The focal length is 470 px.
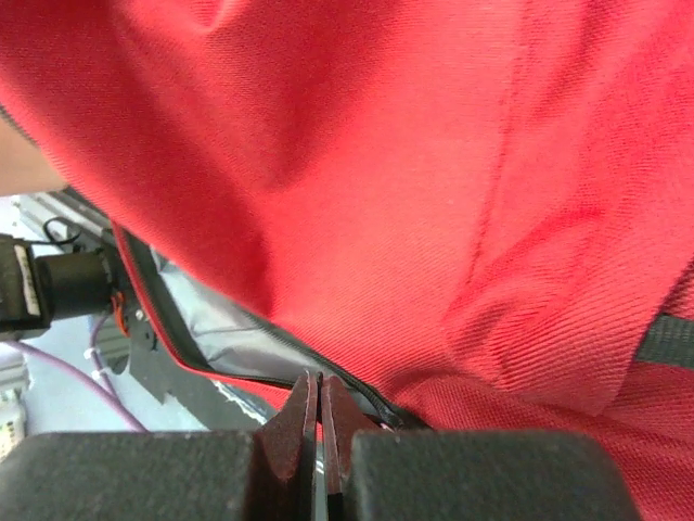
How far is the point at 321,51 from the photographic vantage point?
140 mm

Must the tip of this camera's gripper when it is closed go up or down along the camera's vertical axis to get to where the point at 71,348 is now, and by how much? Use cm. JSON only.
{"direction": "down", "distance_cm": 7.0}

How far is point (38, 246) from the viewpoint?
0.583 meters

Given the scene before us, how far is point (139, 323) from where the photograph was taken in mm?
436

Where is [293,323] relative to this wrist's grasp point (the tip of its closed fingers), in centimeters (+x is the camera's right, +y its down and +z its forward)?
(-1.4, -1.1, 5.0)

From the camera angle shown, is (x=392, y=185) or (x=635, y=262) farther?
(x=392, y=185)

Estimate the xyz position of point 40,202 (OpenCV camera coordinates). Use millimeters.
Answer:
(-387, -73, 573)

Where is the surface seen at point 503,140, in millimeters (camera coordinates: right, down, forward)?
(45, -34, 137)

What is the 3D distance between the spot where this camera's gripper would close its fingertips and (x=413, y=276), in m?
0.046

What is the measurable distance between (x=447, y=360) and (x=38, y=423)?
0.750 m

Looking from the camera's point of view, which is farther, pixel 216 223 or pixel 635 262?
pixel 216 223

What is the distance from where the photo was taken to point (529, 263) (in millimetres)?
125

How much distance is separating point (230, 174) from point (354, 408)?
0.321ft

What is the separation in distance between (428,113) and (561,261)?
0.060 m

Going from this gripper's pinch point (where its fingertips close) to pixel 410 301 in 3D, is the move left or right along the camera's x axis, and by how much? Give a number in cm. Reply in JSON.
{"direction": "right", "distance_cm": 2.9}

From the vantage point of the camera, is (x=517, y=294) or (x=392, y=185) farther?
(x=392, y=185)

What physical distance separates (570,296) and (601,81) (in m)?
0.073

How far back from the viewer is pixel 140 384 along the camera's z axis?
0.454 m

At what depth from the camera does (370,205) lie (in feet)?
0.547

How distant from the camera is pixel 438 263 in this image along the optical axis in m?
0.151

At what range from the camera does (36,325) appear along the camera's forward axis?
386mm

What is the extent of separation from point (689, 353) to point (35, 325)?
0.441 m

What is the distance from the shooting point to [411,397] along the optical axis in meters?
0.161

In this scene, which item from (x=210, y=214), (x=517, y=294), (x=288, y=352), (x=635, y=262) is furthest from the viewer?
(x=288, y=352)

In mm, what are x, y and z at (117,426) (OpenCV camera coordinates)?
(-249, 180, 495)

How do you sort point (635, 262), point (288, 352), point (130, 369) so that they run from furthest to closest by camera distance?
point (130, 369) > point (288, 352) > point (635, 262)

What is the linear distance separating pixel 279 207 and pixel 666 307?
0.128m
